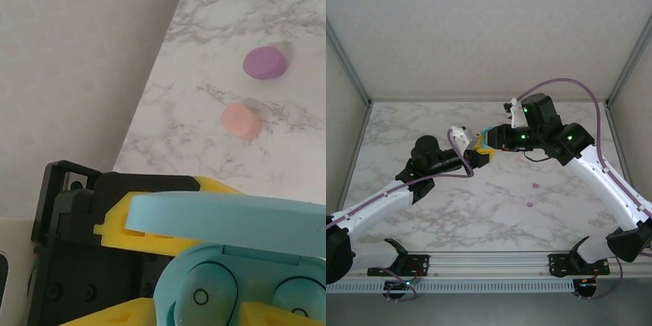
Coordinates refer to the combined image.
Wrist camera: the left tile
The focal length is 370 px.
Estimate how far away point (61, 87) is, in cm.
66.7
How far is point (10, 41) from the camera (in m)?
0.586
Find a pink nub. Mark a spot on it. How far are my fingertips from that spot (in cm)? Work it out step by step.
Where the fingertips would meet: at (197, 315), depth ≈ 9.3 cm
Pink nub: at (264, 63), depth ≈ 49.8 cm
Forward = object depth - fingertip depth = 49.8 - 9.3 = 40.5 cm
Right of the fingertips ≈ 9.2 cm
Down from the fingertips ≈ -18.8 cm
Straight-line distance = √(forward² + right² + down²) = √(40.5² + 9.2² + (-18.8)²) = 45.6 cm
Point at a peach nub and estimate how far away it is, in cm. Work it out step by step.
Position in the image: (240, 120)
Edge pixels: (224, 110), (258, 132)
Apparent size = √((258 - 224)² + (132 - 110)²) = 40 px
Actual size ≈ 5.8 cm
Distance from the camera = focal length × actual size / apparent size = 370 × 5.8 / 40 = 53.6 cm
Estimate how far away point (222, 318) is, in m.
0.095
